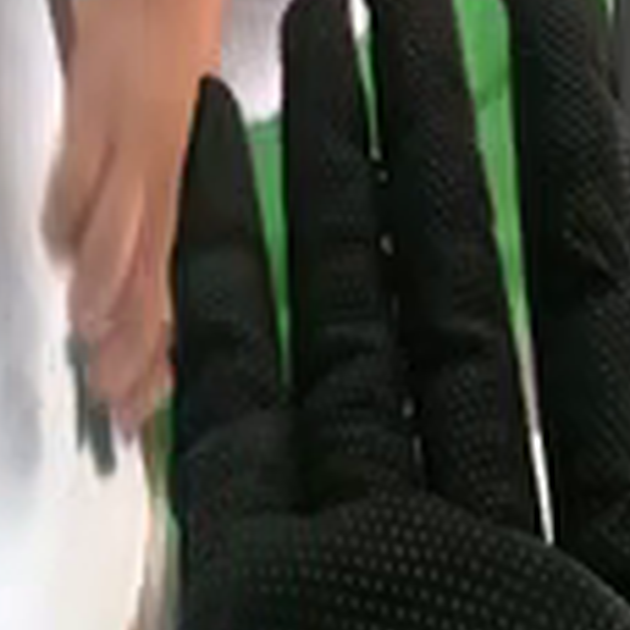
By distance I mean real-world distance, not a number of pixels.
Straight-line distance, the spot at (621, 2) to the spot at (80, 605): 118.5 inches.
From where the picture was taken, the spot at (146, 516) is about 20.8 inches away.
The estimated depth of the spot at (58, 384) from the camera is 15.3 inches.
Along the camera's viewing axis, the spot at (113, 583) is 17.0 inches out.
